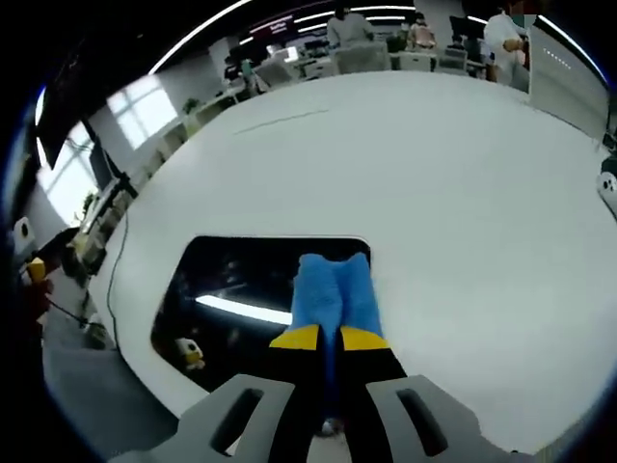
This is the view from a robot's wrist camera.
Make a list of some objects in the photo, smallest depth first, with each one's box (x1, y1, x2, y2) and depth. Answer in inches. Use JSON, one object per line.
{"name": "office chair", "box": [254, 58, 300, 91], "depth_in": 60.0}
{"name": "office chair", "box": [194, 103, 225, 128], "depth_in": 113.0}
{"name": "office chair", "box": [157, 122, 188, 161], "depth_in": 129.2}
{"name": "office chair", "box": [144, 150, 164, 178], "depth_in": 130.7}

